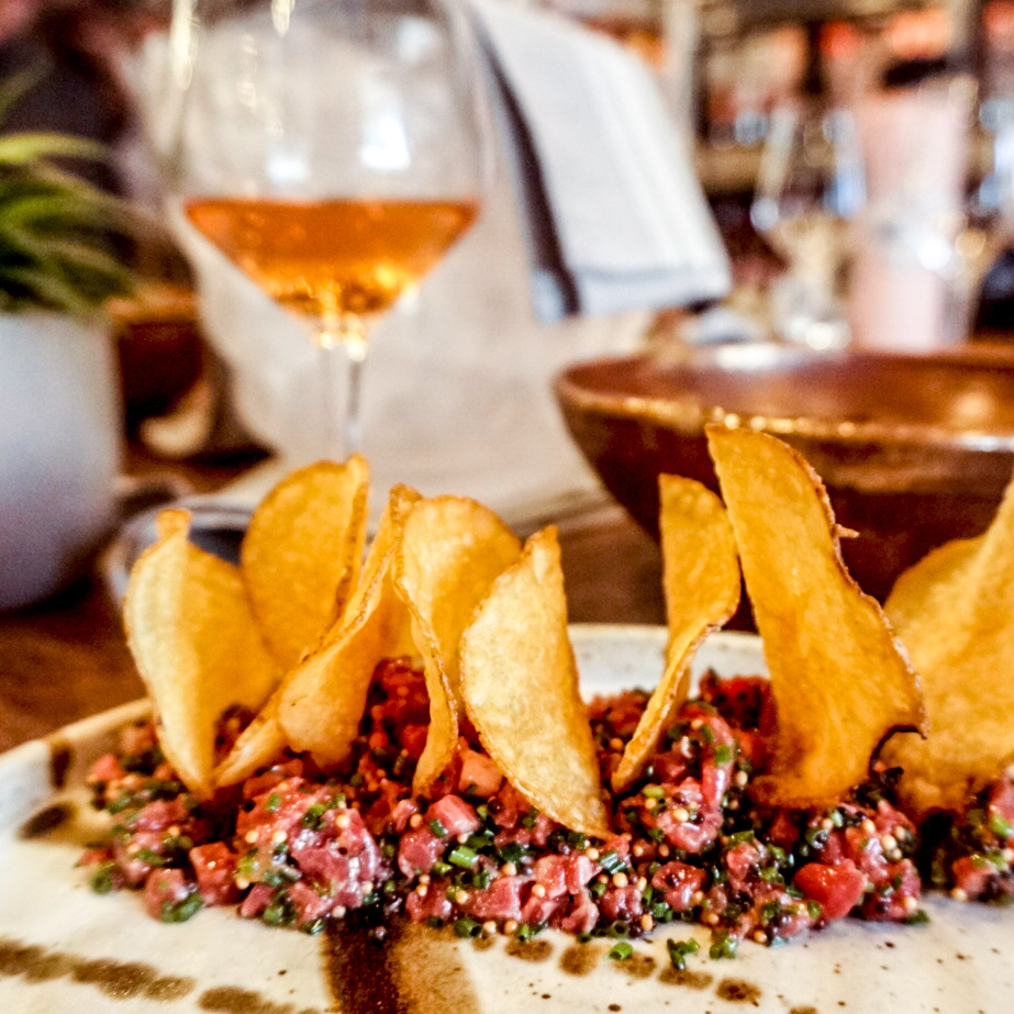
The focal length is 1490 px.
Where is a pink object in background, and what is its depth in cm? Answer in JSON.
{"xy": [910, 216], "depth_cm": 81.4}
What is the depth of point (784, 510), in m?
0.293
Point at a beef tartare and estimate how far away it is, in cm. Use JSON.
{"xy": [524, 850], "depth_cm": 29.9}
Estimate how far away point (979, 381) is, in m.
0.464
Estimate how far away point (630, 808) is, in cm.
30.5
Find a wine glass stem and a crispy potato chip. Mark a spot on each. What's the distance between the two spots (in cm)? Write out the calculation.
Wine glass stem: at (353, 363), depth ≈ 45.6 cm
Crispy potato chip: at (810, 624), depth ≈ 29.8 cm
Offset in the image plane ≈ 12.7 cm
Depth offset = 45.6 - 29.8 = 15.8 cm
Distance = √(offset in the image plane² + depth offset²) = √(12.7² + 15.8²) = 20.3 cm
